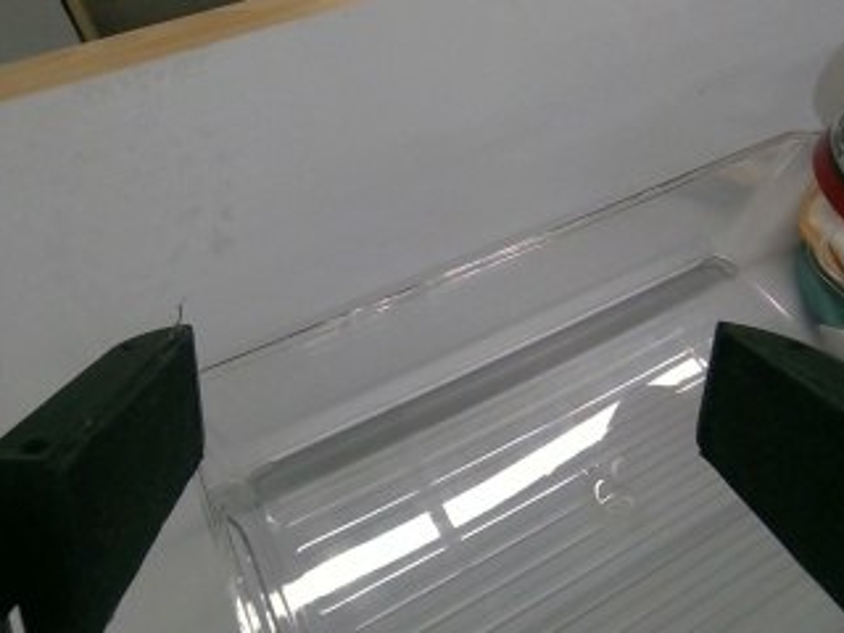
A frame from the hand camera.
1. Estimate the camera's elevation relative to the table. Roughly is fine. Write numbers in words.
Two hundred twenty-six millimetres.
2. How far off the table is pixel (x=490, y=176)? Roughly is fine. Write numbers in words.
Zero millimetres.
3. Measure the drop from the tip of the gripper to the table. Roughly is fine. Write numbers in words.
One hundred twenty-seven millimetres.
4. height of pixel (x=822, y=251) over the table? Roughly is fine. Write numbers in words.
Twenty-five millimetres.
